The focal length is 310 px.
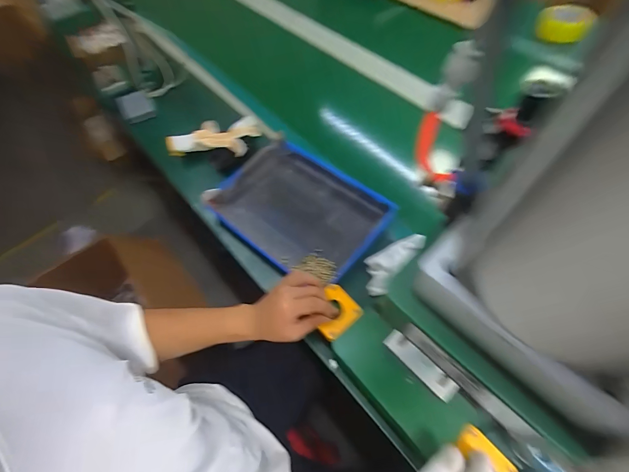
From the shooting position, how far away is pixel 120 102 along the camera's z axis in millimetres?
838

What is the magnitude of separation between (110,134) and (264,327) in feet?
5.673

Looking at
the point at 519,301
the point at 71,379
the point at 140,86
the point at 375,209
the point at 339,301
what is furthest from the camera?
the point at 140,86

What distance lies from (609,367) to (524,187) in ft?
0.305

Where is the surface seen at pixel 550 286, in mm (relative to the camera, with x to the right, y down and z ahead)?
(103, 22, 138)

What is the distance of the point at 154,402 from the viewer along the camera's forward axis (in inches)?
11.87

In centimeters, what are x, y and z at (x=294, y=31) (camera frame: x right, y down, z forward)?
(-6.5, -68.4, 104.8)

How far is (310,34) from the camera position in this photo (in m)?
0.983

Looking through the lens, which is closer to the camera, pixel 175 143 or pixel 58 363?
pixel 58 363

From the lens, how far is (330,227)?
2.118 ft

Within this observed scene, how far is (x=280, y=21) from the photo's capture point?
3.441ft

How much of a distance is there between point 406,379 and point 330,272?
8.51 inches

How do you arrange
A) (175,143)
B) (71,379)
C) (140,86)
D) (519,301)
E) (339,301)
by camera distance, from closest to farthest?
(519,301)
(71,379)
(339,301)
(175,143)
(140,86)

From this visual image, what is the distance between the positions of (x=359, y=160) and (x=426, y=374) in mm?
1407

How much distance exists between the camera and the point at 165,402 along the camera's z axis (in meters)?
0.315

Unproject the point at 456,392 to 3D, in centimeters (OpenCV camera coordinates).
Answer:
(18.6, 20.5, 41.1)

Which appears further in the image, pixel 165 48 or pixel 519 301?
pixel 165 48

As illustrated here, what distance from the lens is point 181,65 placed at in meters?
0.949

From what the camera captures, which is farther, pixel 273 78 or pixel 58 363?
pixel 273 78

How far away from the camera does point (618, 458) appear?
5.57 inches

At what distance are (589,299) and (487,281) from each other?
0.038 m

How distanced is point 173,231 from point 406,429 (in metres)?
2.052

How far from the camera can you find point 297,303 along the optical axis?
0.455 metres
